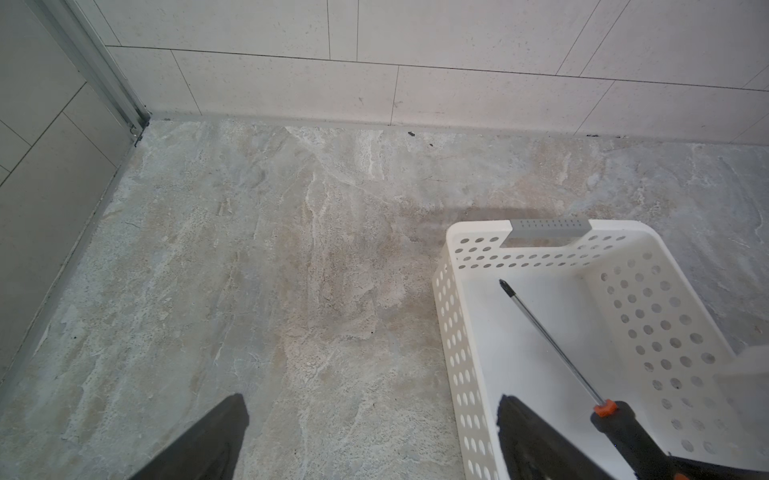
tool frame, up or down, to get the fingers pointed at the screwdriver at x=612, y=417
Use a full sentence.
To aim directly at the screwdriver at x=612, y=417, the end effector must shift, in its own frame, down.
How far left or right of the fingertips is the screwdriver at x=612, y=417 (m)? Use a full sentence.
Taken left-right from the claw, the screwdriver at x=612, y=417 is located 0.183 m right.
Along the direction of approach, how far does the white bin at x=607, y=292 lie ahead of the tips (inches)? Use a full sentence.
Moving straight along its axis, the tool tip reaches the level of the white bin at x=607, y=292 after 6.9 in.
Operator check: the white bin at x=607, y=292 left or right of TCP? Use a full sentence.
With respect to the fingers, the white bin at x=607, y=292 is located on the right.
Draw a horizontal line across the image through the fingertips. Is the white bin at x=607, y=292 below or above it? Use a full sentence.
In the image, the white bin at x=607, y=292 is above the fingertips.
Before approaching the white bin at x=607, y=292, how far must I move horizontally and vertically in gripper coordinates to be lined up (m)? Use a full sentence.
Aligning the claw with the white bin at x=607, y=292 in gripper coordinates takes 0.250 m right and 0.090 m down.
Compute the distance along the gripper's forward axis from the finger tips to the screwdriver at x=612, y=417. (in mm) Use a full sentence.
Along the tool axis, the screwdriver at x=612, y=417 sits beyond the tool tip by 67 mm.
